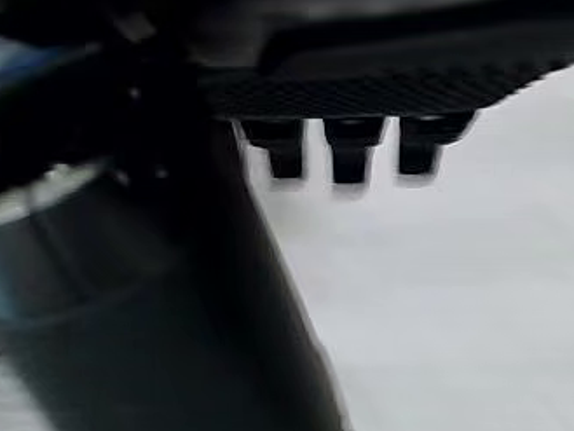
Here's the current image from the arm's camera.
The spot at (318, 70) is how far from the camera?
6.4 cm

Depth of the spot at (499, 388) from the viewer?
60.6 cm

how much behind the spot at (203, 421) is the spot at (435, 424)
54.3 cm

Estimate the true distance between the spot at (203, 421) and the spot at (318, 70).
4.5 cm

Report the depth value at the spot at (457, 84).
6.9 cm

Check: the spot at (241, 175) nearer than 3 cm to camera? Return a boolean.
false

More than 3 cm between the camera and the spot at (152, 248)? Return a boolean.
true

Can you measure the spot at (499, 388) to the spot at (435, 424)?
9.0 cm

